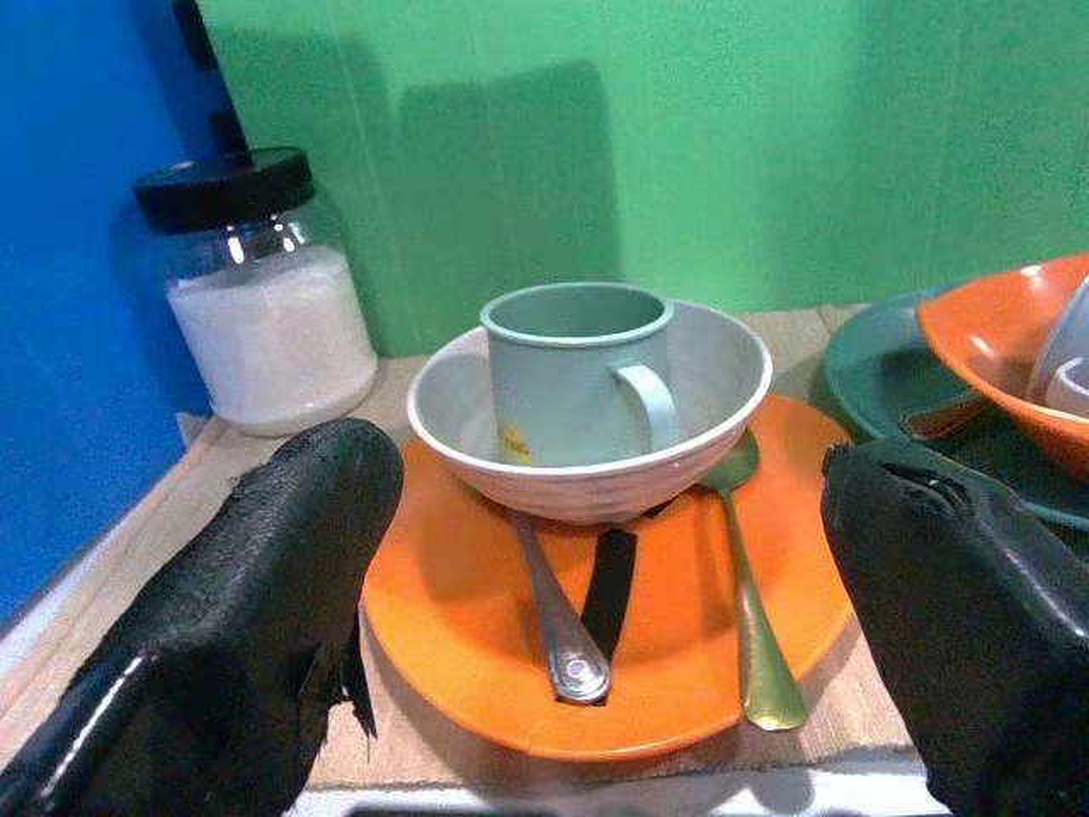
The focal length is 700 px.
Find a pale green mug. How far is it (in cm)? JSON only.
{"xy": [575, 349], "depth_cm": 26.2}
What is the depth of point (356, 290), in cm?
47.7
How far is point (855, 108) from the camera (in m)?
0.42
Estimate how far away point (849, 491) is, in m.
0.09
